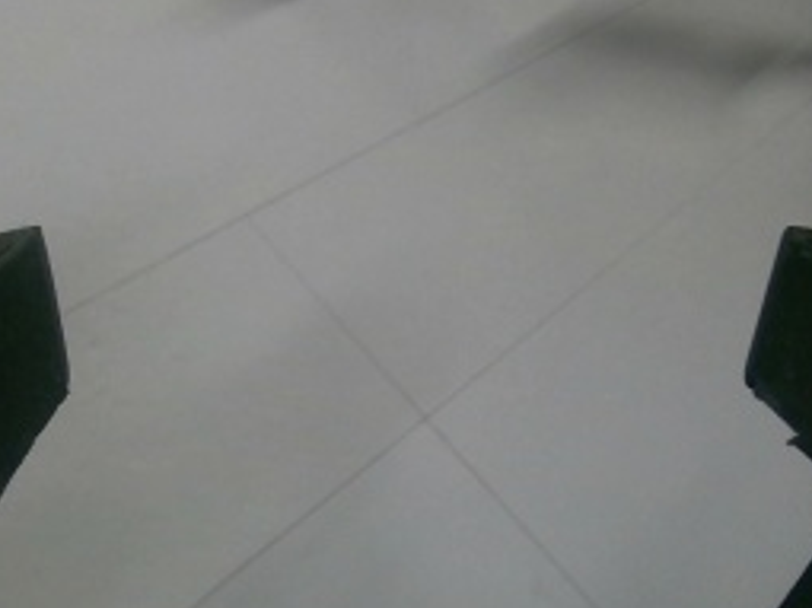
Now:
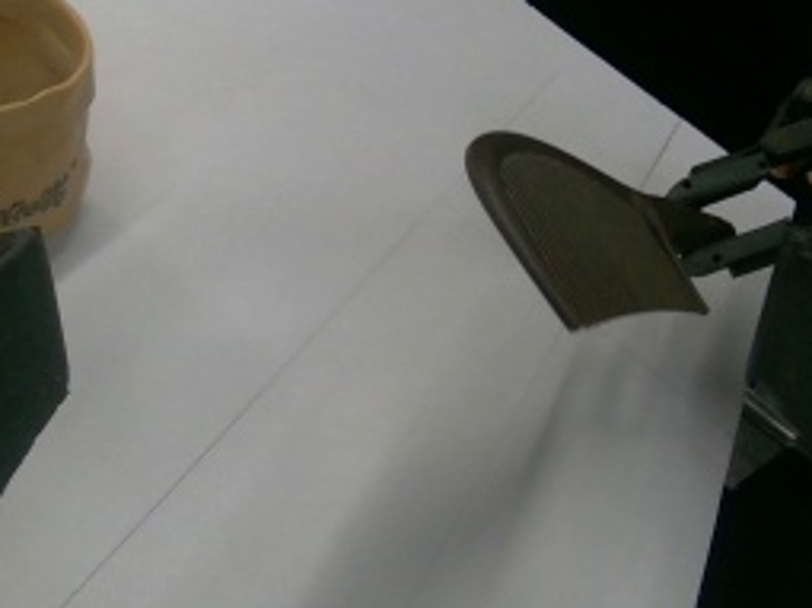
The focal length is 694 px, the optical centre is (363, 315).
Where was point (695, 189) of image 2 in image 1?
moved
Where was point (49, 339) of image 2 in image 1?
on the gripper
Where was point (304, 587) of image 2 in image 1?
[542, 204]
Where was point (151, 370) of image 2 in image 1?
[425, 38]
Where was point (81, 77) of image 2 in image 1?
out of view
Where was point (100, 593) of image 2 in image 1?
[373, 163]
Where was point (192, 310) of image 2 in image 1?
[463, 6]
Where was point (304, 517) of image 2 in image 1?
[547, 159]
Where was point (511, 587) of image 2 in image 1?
[746, 259]
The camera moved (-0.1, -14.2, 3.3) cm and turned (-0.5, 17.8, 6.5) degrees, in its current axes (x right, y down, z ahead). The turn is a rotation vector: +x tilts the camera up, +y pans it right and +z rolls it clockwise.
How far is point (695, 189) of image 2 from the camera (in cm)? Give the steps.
In image 1: it moved, so can't triangulate
Depth ≈ 25.6 cm
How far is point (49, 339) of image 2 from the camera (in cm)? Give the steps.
In image 1: it moves with the camera, so can't triangulate
Depth ≈ 8.1 cm
